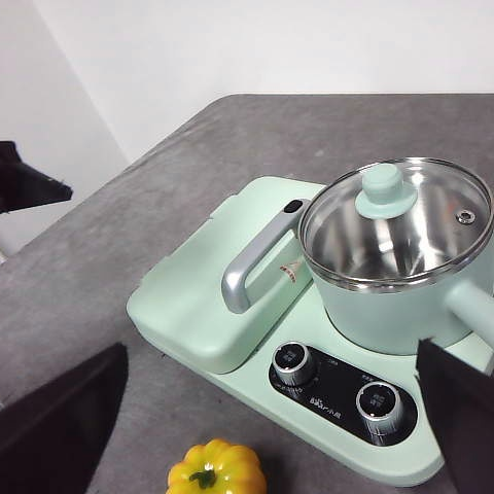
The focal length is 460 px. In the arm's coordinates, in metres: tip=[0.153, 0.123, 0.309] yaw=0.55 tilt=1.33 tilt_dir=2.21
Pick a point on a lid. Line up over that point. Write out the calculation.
Lid: pixel (399, 223)
Spot straight below the gripper: below the picture
Gap right in the picture ~ 0.058 m
Gap up in the picture ~ 0.221 m
Picture right, in the arm's axes = (cos(yaw), sin(yaw)) = (cos(0.55), sin(0.55)) = (0.853, 0.523)
Picture up, in the arm's axes = (-sin(yaw), cos(yaw)) = (-0.523, 0.853)
Move = gap right * picture right + gap up * picture up = 0.058 * (0.853, 0.523) + 0.221 * (-0.523, 0.853) = (-0.066, 0.219) m
Target = tip + move = (0.153, 0.123) + (-0.066, 0.219) = (0.087, 0.342) m
Length of the move = sqrt((-0.066)**2 + 0.219**2) = 0.229 m
Already lined up (within 0.02 m)? 0.229 >= 0.02, so no
